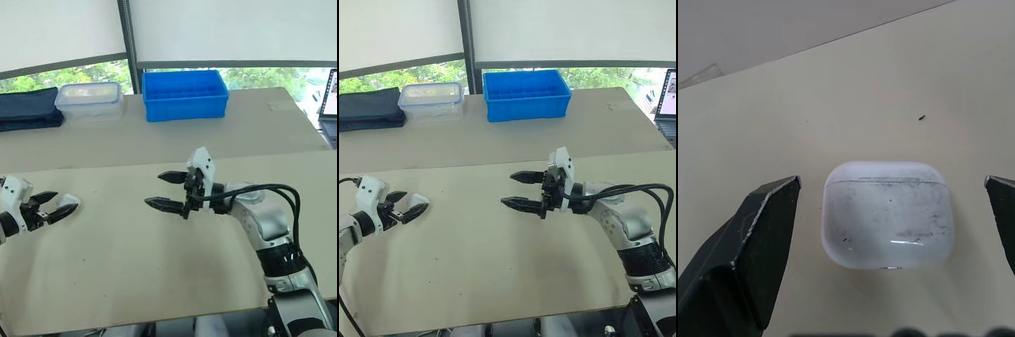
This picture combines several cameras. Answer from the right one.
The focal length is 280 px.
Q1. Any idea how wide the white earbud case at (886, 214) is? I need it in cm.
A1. 5.5

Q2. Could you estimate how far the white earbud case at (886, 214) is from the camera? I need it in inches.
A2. 4.5

